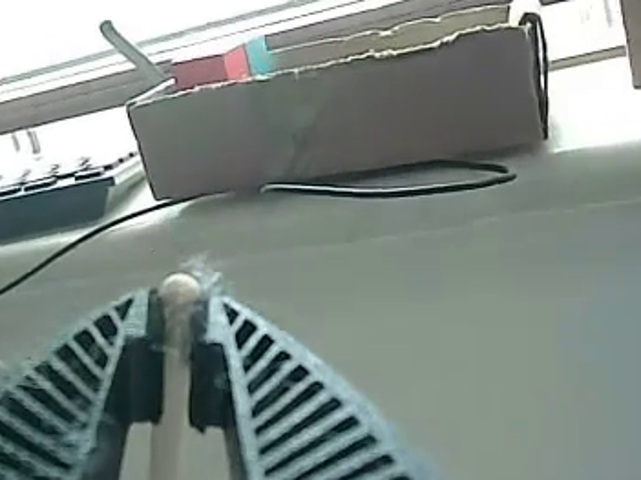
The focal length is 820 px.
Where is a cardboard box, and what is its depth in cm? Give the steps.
Location: (455, 95)
Endpoints: (141, 151), (538, 80)
Size in the image = √((538 - 141)² + (151 - 80)²) = 403 px
True size ≈ 18.1 cm
Depth = focal length · true size / size in the image = 820 · 18.1 / 403 = 36.8 cm
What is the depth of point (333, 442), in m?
0.094
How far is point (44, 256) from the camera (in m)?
0.410
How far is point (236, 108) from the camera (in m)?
0.373
